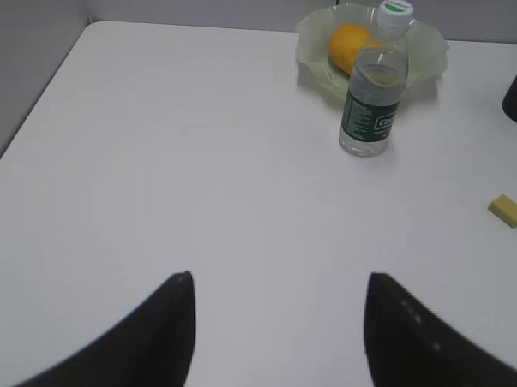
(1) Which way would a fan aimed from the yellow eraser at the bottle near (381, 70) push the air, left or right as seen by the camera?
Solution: left
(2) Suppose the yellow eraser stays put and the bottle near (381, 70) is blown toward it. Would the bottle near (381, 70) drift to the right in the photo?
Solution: yes
